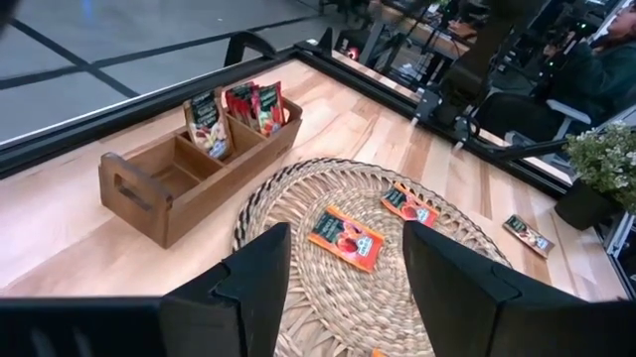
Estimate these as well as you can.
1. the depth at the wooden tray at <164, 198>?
9.9 inches.
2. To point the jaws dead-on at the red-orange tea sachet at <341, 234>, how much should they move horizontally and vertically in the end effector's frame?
0.5 inches right / 4.9 inches down.
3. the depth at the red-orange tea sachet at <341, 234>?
14.2 inches.
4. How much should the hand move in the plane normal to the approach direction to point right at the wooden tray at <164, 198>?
5.2 inches left / 1.7 inches down.
